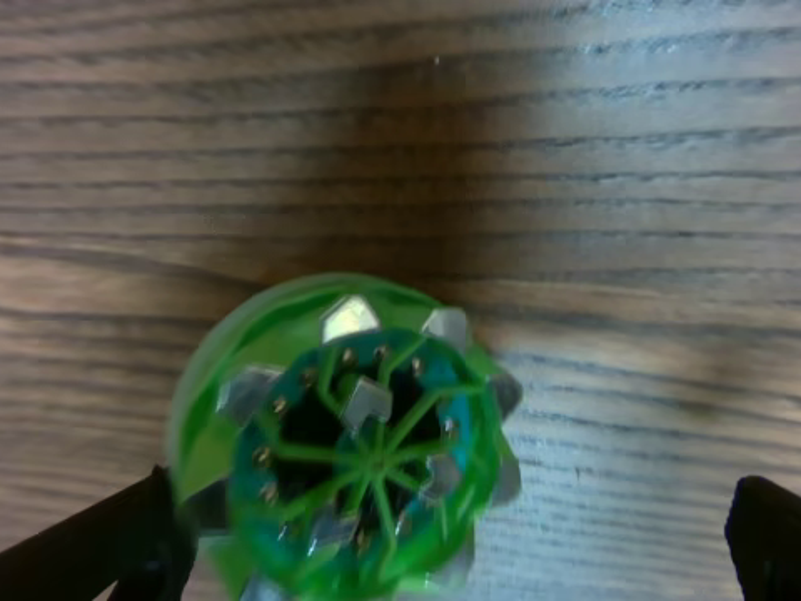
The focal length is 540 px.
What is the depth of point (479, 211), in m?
0.096
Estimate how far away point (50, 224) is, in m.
0.100
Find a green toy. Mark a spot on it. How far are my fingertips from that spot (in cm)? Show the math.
Where the fingertips would meet: at (462, 494), depth ≈ 9.5 cm
Green toy: at (344, 464), depth ≈ 7.9 cm
Forward = object depth - fingertip depth = 7.9 - 9.5 = -1.6 cm
Right of the fingertips ≈ -1.7 cm
Down from the fingertips ≈ -1.0 cm
Straight-line distance = sqrt(forward^2 + right^2 + down^2) = sqrt((-1.6)^2 + (-1.7)^2 + (-1.0)^2) = 2.5 cm
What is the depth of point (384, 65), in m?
0.089
